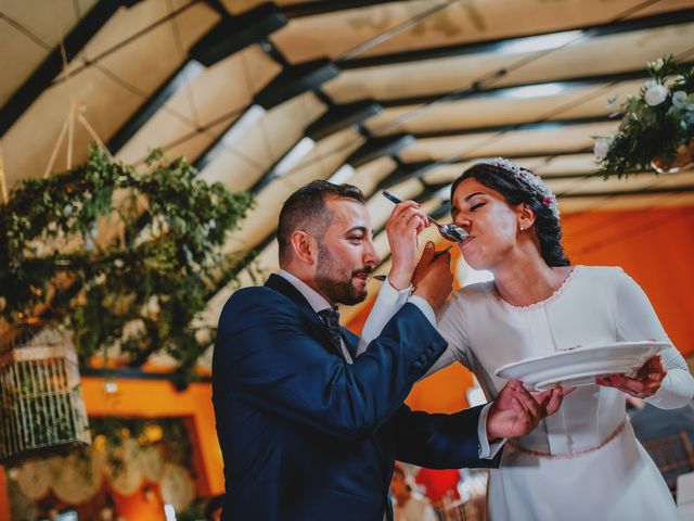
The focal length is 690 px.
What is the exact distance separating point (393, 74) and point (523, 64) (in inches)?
56.3

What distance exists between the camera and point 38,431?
268cm

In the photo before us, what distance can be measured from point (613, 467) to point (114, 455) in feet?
28.3

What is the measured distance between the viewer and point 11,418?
2.65m

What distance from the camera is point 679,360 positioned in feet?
5.51

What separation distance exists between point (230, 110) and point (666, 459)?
5.43m

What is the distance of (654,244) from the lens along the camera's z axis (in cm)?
1312

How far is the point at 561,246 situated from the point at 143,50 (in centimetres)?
515

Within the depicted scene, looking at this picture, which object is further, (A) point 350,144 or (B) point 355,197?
(A) point 350,144

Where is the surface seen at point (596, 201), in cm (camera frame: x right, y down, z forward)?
(473, -112, 1312)

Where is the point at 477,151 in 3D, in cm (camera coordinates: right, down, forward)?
(194, -162, 1027)

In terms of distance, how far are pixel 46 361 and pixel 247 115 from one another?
4.83m

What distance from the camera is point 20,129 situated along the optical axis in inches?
223

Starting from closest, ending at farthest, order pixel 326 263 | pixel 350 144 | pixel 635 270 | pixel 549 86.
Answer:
pixel 326 263
pixel 549 86
pixel 350 144
pixel 635 270

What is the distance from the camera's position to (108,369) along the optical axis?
384 centimetres

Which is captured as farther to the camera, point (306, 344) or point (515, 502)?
point (515, 502)

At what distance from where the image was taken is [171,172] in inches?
111

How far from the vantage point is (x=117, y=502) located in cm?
1098

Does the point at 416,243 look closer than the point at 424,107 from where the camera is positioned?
Yes

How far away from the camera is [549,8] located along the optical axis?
5867 mm

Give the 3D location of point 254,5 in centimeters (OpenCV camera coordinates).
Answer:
(-85, -233, 636)

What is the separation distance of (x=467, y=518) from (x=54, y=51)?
15.5 feet

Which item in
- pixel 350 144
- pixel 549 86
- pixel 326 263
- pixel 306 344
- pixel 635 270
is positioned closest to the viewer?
pixel 306 344
